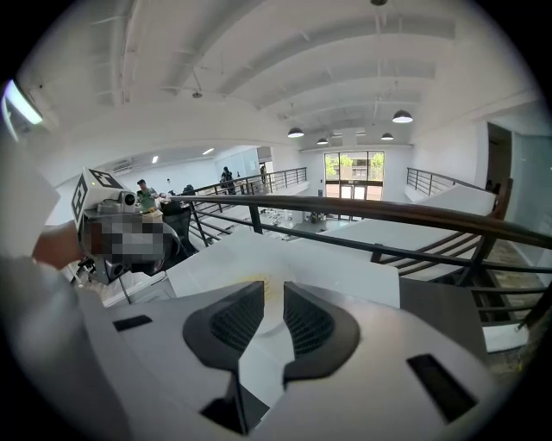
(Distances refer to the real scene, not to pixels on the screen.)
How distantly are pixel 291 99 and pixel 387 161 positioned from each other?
5.305m

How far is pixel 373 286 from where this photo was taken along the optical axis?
0.165 meters

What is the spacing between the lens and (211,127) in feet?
10.085

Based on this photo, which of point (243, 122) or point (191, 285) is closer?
point (191, 285)

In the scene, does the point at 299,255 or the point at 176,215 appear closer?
the point at 299,255

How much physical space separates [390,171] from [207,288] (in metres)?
7.873

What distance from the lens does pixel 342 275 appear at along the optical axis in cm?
20.1

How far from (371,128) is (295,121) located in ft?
11.116

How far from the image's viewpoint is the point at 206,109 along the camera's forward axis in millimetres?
2732

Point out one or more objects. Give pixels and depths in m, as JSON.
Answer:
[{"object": "plate", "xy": [273, 323], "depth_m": 0.141}]

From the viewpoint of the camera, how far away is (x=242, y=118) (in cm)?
360.7

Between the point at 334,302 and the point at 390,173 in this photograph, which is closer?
the point at 334,302

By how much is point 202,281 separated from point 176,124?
4015mm

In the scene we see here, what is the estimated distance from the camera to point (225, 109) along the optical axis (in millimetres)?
3102

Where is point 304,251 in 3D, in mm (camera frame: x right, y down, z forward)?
(65, 72, 277)

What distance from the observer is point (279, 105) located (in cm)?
363.3

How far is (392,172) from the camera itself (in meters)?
4.884

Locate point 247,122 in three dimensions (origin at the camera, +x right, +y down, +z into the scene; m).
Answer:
(-0.917, -3.275, 3.790)
